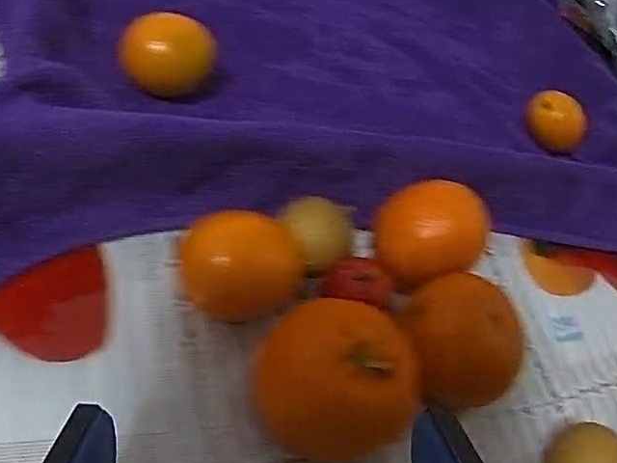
Input: If y coordinates were measured upward from the bottom edge of the photo, which of the large orange at (334, 377) or the small yellow fruit at (586, 455) would have the larger y?
Output: The large orange.
Input: If the photo were rotated 90 degrees clockwise, which would be further left: the small yellow fruit at (586, 455) or the large orange at (334, 377)?
Output: The small yellow fruit.
